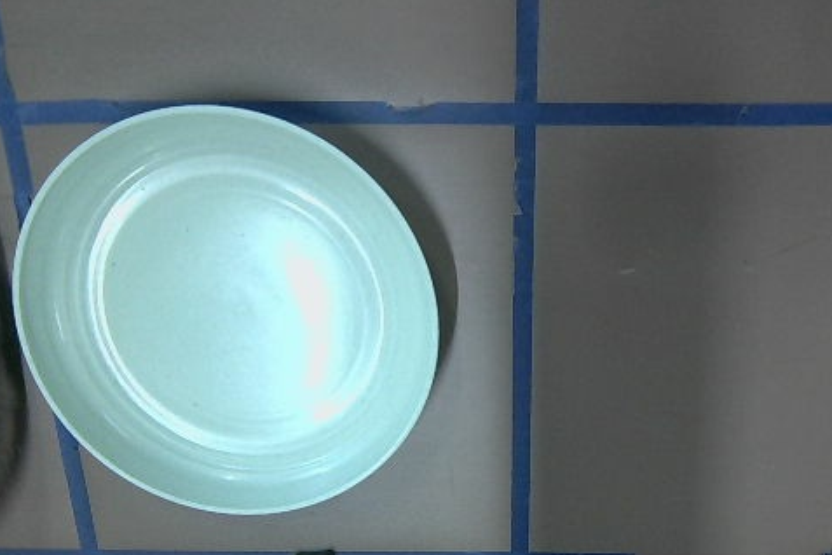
Input: If I'm looking through this camera, how far away is the plate in cm?
Output: 39.6
Input: the plate broader than 48cm
Output: No.
